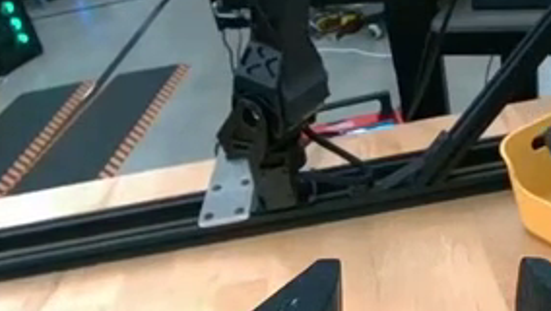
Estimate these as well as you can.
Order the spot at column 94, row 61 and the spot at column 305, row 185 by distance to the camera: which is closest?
spot at column 305, row 185

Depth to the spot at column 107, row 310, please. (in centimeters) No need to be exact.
57

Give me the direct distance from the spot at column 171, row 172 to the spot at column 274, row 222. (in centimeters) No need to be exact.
21

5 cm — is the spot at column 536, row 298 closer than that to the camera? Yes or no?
No

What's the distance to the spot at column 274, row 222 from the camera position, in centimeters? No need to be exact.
61

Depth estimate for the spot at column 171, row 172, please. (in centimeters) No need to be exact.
77

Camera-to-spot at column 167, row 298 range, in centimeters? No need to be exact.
57

